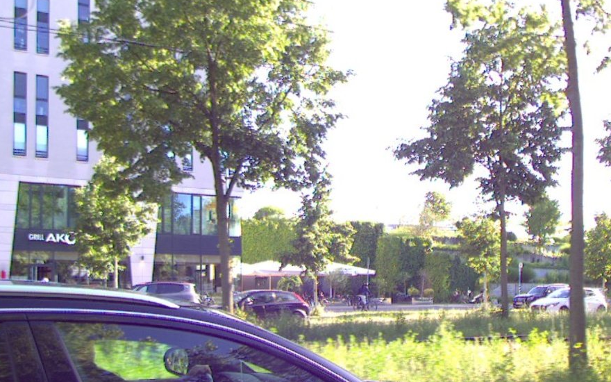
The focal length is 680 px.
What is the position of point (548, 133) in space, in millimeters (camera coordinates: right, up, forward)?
(7890, 1773, 22183)

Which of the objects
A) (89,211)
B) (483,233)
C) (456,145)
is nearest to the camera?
(456,145)

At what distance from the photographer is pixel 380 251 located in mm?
59781

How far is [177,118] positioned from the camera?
17293 millimetres

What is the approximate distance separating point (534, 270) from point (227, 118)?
50.7 metres

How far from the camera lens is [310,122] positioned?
18372 millimetres

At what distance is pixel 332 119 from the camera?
19156mm

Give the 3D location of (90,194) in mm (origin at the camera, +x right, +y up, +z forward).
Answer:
(-8247, -189, 26789)

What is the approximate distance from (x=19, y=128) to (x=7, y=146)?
48.2 inches

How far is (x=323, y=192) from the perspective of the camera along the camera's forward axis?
105 ft

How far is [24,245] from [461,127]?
90.0 ft

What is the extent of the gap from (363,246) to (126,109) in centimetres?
4540

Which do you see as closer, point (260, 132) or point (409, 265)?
point (260, 132)

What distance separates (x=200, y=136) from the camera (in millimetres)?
17216

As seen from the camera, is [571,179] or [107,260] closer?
[571,179]

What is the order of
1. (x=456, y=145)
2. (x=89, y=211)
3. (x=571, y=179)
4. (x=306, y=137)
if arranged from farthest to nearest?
(x=89, y=211)
(x=456, y=145)
(x=306, y=137)
(x=571, y=179)

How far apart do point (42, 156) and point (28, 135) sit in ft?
4.21

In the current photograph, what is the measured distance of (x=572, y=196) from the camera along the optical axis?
7776 millimetres

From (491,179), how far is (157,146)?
10.8m

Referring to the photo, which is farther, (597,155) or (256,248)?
(256,248)

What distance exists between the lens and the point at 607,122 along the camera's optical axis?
28.8 metres

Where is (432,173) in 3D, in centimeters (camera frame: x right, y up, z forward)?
(380, 48, 2030)

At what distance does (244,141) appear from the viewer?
17620mm
